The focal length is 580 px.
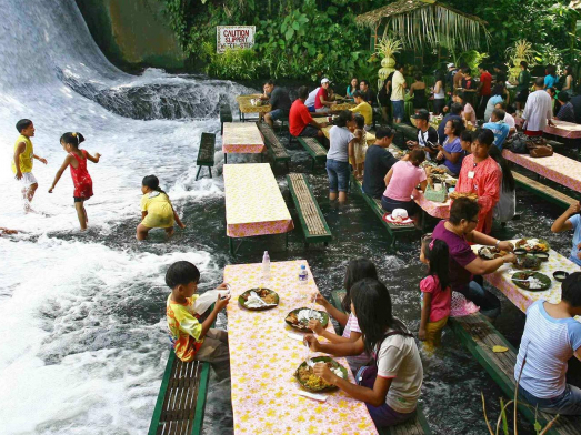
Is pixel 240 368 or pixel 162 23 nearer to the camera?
pixel 240 368

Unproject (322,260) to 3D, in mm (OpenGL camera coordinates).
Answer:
(467, -612, -8276)

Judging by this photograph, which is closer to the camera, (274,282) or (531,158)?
(274,282)

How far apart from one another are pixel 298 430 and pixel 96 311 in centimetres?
437

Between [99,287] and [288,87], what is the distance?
565 inches

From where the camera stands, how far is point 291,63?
21.3 metres

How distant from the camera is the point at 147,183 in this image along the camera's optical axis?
8.81 m

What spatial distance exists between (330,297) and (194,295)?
86.4 inches

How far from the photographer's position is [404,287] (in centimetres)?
739

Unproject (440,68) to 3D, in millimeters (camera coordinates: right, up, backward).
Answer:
(5217, 5201, -19813)

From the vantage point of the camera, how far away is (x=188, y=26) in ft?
76.9

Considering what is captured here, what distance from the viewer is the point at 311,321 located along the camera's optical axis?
4631mm

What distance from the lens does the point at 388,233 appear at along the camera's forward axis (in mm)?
9068

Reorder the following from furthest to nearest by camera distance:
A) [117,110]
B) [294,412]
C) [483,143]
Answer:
[117,110], [483,143], [294,412]

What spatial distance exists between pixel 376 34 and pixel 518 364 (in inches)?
632

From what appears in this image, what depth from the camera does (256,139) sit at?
41.4ft

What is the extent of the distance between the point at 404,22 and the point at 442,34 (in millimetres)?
1291

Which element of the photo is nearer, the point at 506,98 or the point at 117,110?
the point at 506,98

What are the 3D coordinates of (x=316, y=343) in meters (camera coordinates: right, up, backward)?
(0.19, -0.94, -4.29)

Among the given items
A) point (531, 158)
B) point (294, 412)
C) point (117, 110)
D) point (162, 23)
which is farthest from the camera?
point (162, 23)

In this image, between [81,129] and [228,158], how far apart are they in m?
5.00

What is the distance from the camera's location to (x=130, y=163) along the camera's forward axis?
14.2 m

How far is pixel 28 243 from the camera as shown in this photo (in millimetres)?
9452
